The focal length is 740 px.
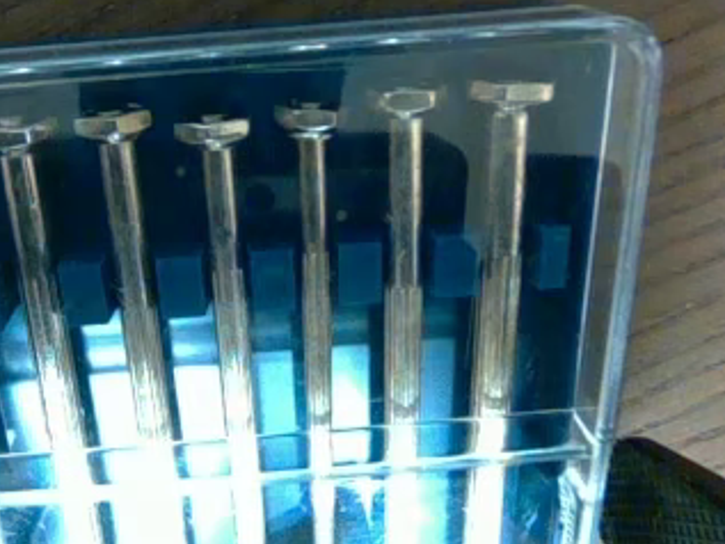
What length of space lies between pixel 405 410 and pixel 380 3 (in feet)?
0.149

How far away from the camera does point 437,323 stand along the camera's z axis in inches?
3.35

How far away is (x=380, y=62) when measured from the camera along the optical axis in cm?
7.2

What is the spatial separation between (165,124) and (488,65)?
3.2 cm

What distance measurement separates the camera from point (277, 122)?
0.073m

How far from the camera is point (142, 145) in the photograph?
72 mm

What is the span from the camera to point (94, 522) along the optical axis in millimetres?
88

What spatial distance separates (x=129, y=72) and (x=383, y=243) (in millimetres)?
31

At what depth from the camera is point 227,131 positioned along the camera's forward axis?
0.233 feet

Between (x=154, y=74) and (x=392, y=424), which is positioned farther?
(x=392, y=424)

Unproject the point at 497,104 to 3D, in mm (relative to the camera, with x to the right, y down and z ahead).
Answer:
(13, -17, 76)

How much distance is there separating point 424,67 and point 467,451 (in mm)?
46

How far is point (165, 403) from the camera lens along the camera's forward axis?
0.083 metres

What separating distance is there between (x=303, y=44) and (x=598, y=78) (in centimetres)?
2.9

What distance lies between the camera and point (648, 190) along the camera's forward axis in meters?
0.092

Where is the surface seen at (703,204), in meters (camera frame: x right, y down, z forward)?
(0.039, -0.008, 0.094)

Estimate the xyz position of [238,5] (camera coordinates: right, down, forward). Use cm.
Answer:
(-1.3, -2.7, 7.4)

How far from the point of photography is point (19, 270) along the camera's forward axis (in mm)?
74
